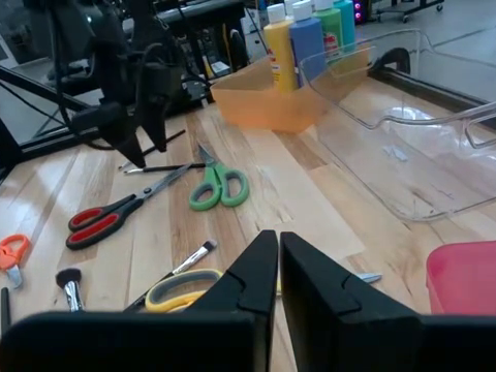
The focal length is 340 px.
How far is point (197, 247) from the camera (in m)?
0.349
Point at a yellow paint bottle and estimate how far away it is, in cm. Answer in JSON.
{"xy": [278, 39], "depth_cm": 49.5}
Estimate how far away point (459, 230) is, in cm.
28.8
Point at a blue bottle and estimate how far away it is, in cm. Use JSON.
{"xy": [305, 30], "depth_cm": 48.5}
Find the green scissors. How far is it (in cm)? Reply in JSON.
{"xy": [220, 174], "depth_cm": 45.1}
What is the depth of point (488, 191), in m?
0.317
